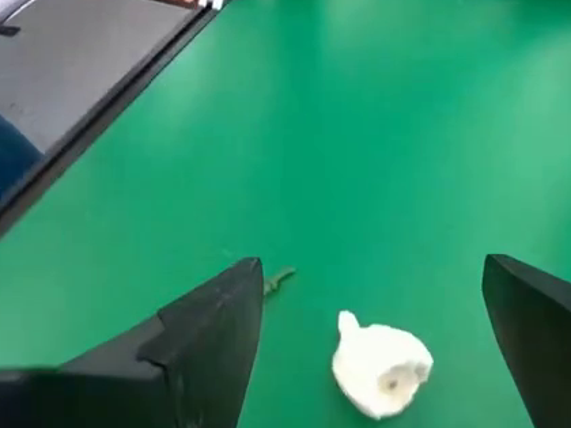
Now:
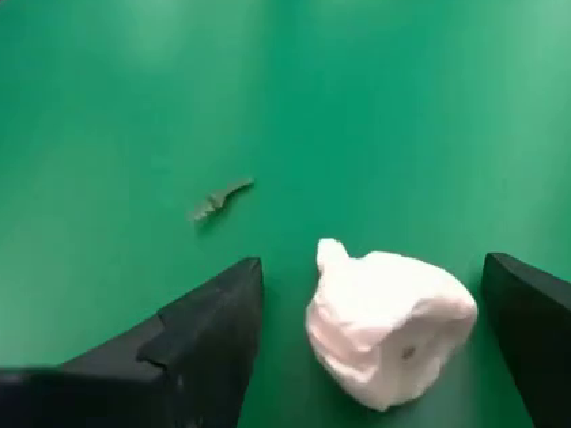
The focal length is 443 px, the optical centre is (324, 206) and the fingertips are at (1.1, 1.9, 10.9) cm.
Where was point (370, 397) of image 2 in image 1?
[371, 411]
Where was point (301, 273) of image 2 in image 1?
[328, 336]
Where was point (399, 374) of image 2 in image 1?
[387, 397]
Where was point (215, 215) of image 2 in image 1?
[270, 294]
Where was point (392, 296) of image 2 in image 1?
[383, 351]
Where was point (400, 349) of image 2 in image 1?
[388, 382]
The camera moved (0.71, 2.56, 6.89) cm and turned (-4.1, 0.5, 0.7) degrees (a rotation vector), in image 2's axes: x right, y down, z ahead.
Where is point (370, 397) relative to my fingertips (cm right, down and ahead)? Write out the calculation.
Same point in image 1: (371, 411)
Lens distortion: too large to triangulate
Depth ≈ 9.5 cm
Right of the camera = (x - centre x) · depth / focal length = (370 - 324) · 9.5 / 443 = 1.0 cm
Down from the camera = (y - centre y) · depth / focal length = (397 - 206) · 9.5 / 443 = 4.1 cm
From the fingertips = (right, down, depth) - fingertips = (1.0, 4.1, 9.5) - (1.1, 1.9, 10.9) = (-0.1, 2.2, -1.4) cm
Would closing now pinch that exact spot? maybe
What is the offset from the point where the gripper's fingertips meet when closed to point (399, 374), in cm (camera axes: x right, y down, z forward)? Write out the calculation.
Same point in image 1: (387, 397)
Lens distortion: too large to triangulate
Depth ≈ 9.7 cm
Right of the camera = (x - centre x) · depth / focal length = (399 - 324) · 9.7 / 443 = 1.6 cm
Down from the camera = (y - centre y) · depth / focal length = (374 - 206) · 9.7 / 443 = 3.7 cm
From the fingertips = (right, down, depth) - fingertips = (1.6, 3.7, 9.7) - (1.1, 1.9, 10.9) = (0.5, 1.8, -1.2) cm
Would closing now pinch that exact spot? maybe
